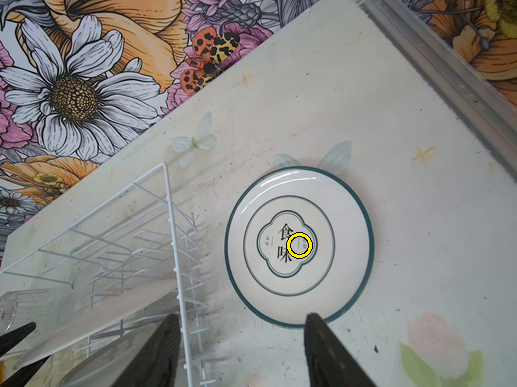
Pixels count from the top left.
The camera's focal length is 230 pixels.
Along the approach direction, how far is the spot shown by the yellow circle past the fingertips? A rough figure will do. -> 16 centimeters
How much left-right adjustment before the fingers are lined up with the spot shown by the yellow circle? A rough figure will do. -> right: 7 centimeters
